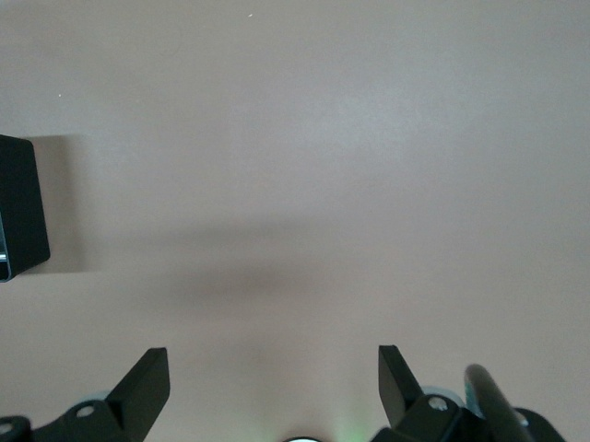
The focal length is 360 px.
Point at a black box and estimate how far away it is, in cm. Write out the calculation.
Location: (23, 230)
Opposite edges: (24, 140), (24, 270)
Span in the image = 270 − 140 = 130 px
True span ≈ 22.5 cm
Depth = focal length × true span / span in the image = 360 × 22.5 / 130 = 62.3 cm
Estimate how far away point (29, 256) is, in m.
0.606
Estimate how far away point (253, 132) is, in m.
0.622
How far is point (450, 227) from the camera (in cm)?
63.2
